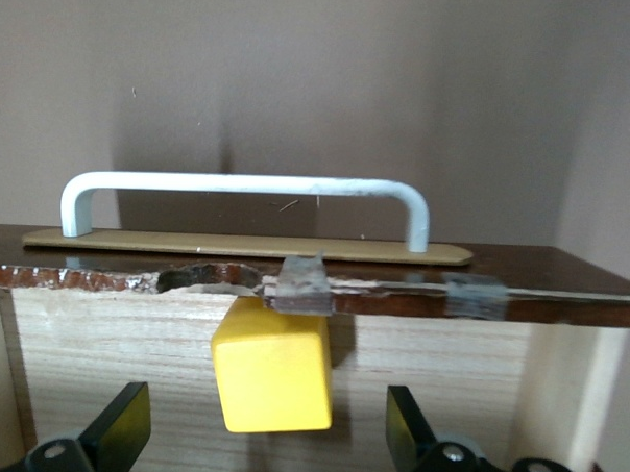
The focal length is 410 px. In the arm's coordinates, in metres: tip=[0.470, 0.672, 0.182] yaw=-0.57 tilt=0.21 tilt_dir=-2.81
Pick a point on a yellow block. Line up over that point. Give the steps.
Yellow block: pixel (271, 359)
Going straight down, the gripper lands at: (281, 363)
Error right in the image ≈ -0.004 m
Error up in the image ≈ 0.001 m
Image right, in the arm's axes = (cos(yaw), sin(yaw)) = (cos(-0.57), sin(-0.57)) = (0.842, -0.540)
Image up, in the arm's axes = (-sin(yaw), cos(yaw)) = (0.540, 0.842)
Move = error right × image right + error up × image up = -0.004 × (0.842, -0.540) + 0.001 × (0.540, 0.842) = (-0.003, 0.003) m
Goal = tip + move = (0.470, 0.672) + (-0.003, 0.003) = (0.467, 0.675) m
Distance to move = √((-0.003)² + 0.003²) = 0.004 m
Lined up before the move (within 0.02 m)? 0.004 < 0.02, so yes
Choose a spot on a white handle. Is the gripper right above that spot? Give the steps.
White handle: pixel (77, 194)
Going straight down, the gripper lands at: (281, 363)
Error right in the image ≈ -0.097 m
Error up in the image ≈ 0.076 m
Image right, in the arm's axes = (cos(yaw), sin(yaw)) = (cos(-0.57), sin(-0.57)) = (0.842, -0.540)
Image up, in the arm's axes = (-sin(yaw), cos(yaw)) = (0.540, 0.842)
Move = error right × image right + error up × image up = -0.097 × (0.842, -0.540) + 0.076 × (0.540, 0.842) = (-0.041, 0.116) m
Goal = tip + move = (0.470, 0.672) + (-0.041, 0.116) = (0.429, 0.788) m
Distance to move = √((-0.041)² + 0.116²) = 0.123 m
Lined up (within 0.02 m)? 0.123 ≥ 0.02, so no
